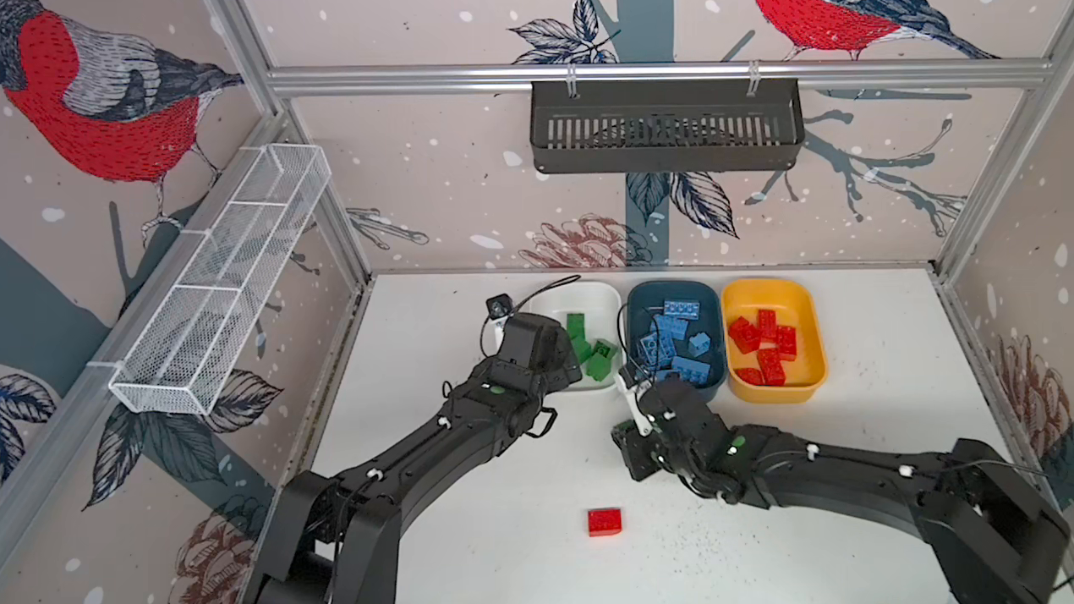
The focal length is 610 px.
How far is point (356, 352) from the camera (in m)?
1.123
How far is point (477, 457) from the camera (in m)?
0.607
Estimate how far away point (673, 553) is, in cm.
87.3
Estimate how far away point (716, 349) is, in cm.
108.1
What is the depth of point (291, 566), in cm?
45.6
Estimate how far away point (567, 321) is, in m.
1.101
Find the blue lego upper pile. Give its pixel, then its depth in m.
(691, 310), 1.150 m
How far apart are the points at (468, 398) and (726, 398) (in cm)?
51.9
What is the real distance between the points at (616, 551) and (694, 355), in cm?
36.8
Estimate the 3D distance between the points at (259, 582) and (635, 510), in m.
0.542
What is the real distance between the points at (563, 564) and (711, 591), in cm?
20.9
